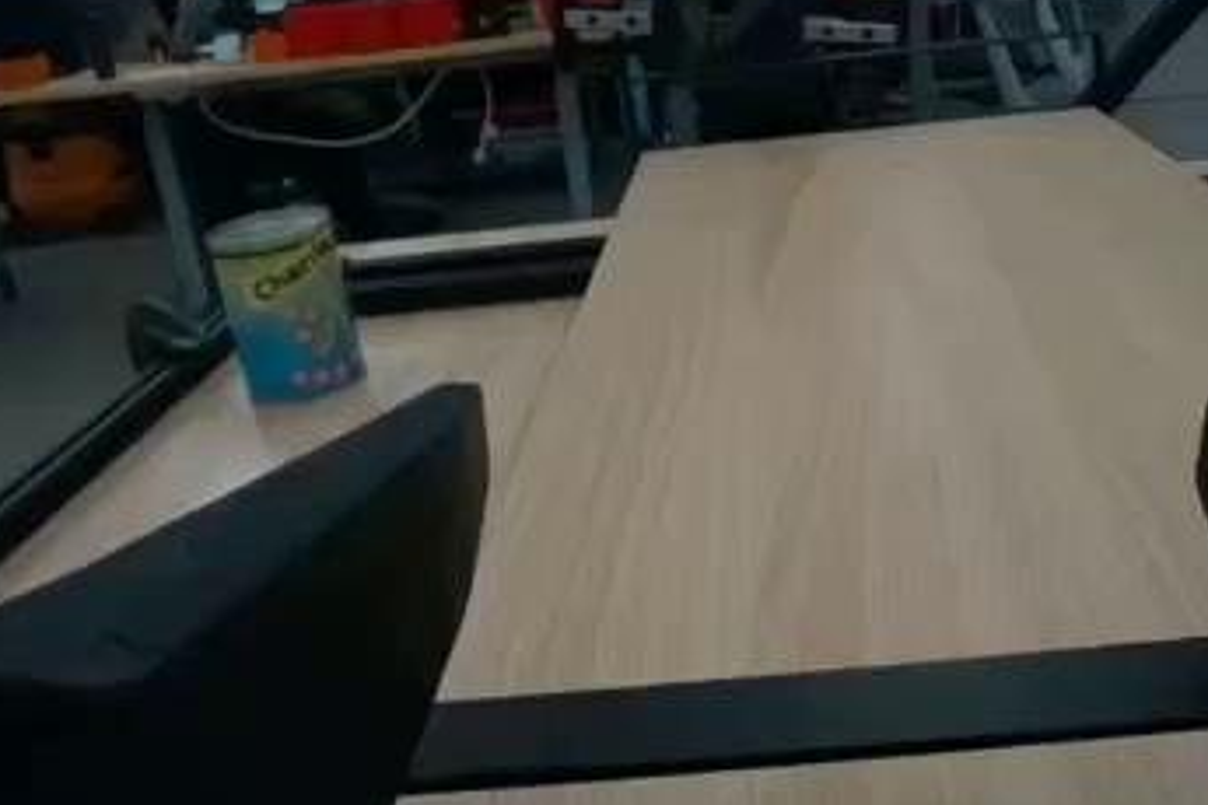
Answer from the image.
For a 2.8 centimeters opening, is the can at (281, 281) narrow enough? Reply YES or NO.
NO
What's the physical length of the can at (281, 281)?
10.8 centimeters
